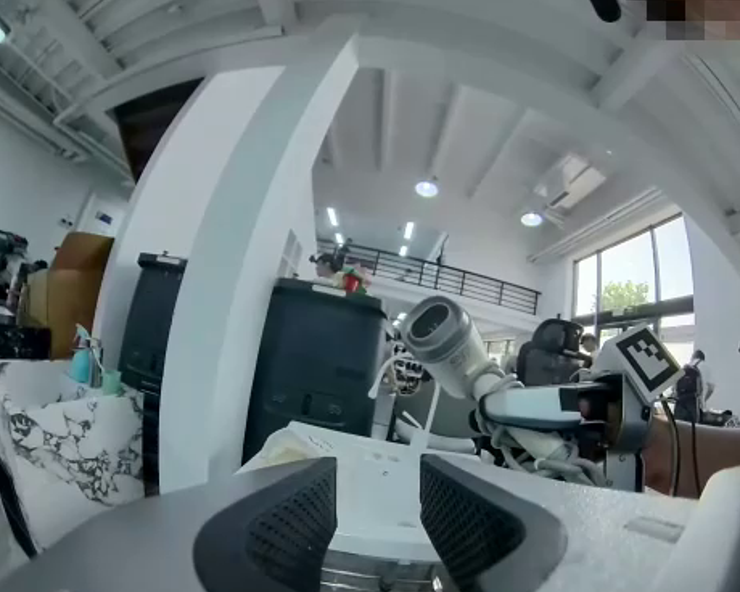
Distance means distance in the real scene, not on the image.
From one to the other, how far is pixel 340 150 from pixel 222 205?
22.733ft

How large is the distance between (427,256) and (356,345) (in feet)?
22.014

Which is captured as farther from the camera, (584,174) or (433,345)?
(584,174)

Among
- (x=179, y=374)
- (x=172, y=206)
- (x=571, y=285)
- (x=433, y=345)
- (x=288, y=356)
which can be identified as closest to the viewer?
(x=433, y=345)

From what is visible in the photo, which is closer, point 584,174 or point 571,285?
point 584,174

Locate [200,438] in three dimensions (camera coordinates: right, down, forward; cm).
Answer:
(-53.3, 41.9, 58.6)

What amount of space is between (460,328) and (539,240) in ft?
28.174

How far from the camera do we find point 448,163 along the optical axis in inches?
237.19

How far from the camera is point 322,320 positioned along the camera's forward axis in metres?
0.976

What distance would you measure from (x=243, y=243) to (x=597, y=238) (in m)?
7.452

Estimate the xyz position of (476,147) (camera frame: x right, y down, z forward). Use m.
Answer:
(2.495, -3.651, 5.216)

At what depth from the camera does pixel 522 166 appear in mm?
5090

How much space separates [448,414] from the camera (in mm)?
927

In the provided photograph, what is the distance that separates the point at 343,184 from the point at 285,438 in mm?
7303

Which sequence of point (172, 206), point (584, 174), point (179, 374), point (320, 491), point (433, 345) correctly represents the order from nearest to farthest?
point (320, 491)
point (433, 345)
point (179, 374)
point (172, 206)
point (584, 174)

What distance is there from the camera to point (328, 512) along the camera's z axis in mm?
78

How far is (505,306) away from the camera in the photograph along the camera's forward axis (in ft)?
22.110

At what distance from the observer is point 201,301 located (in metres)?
0.678

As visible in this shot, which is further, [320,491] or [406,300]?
[406,300]

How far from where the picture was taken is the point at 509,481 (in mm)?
58

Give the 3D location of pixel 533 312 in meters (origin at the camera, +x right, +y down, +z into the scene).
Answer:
(5.068, 0.402, 6.671)

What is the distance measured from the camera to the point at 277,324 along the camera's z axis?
38.11 inches

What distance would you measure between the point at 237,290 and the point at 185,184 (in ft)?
4.240
